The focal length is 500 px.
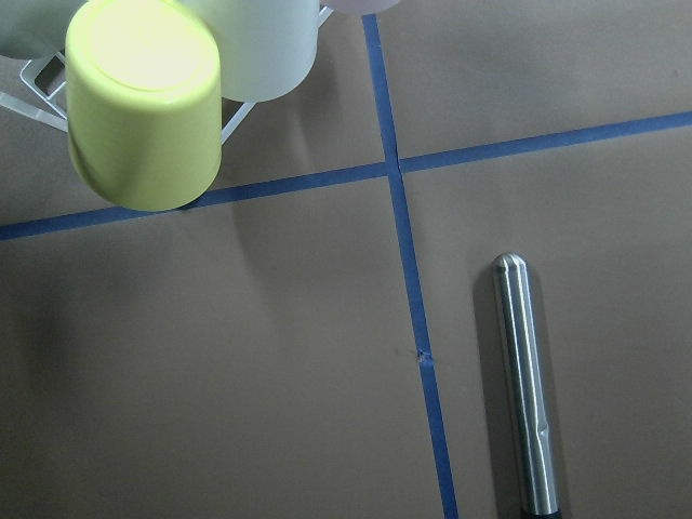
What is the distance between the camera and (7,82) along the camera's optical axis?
34.2 centimetres

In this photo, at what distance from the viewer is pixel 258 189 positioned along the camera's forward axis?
34.5 cm

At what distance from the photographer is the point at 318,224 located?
1.135 ft

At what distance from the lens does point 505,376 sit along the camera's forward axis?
0.34 meters

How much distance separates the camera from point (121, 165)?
0.722ft

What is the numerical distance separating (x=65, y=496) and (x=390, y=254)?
11.10 inches

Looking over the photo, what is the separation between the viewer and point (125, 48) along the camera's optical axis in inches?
7.52

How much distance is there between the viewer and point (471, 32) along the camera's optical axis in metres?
0.34

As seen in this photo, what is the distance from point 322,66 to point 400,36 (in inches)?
2.25

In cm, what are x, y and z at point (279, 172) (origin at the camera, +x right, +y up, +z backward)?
(-4.6, 6.2, -34.5)

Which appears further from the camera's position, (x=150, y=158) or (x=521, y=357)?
(x=521, y=357)

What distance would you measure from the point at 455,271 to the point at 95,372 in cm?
25.8

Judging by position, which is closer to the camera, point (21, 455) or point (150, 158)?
point (150, 158)

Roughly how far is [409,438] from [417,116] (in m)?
0.22

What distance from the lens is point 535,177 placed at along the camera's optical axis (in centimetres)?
34.6

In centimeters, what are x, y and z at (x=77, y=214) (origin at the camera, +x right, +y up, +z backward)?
(-18.5, 3.3, -34.5)

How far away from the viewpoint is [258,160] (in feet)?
1.13

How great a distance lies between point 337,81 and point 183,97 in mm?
170

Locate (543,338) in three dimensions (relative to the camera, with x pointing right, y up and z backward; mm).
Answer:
(136, -53, -349)

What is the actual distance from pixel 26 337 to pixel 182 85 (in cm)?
24.9

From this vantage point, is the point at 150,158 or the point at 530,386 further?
the point at 530,386
